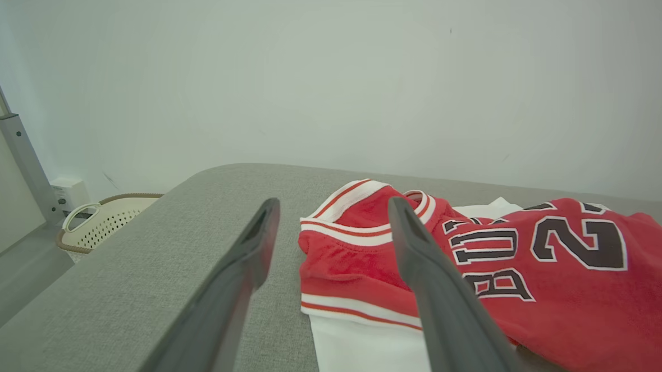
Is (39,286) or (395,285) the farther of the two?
(39,286)

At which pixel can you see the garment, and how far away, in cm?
[561,282], 21.5 cm

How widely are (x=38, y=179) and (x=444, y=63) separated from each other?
99.6 centimetres

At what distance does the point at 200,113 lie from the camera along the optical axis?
2.046ft

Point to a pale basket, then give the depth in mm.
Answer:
(103, 224), 697 mm

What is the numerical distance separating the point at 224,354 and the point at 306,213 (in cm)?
26.9

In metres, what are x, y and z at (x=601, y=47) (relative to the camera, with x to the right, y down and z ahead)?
(0.509, -0.260, 0.487)

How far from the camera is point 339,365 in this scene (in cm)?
18.8

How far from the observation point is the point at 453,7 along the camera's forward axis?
1.599 ft

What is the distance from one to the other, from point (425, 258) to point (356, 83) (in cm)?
53.5

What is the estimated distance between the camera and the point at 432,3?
489 millimetres

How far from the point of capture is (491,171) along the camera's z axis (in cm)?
61.0

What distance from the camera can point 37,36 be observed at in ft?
1.935

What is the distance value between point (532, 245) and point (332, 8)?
50.9 cm

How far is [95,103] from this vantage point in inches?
25.31

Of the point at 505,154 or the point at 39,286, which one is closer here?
the point at 505,154

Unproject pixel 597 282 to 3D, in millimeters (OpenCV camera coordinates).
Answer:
(211, 77, 211)

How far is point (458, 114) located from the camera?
0.565 meters

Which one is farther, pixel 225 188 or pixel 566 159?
pixel 566 159
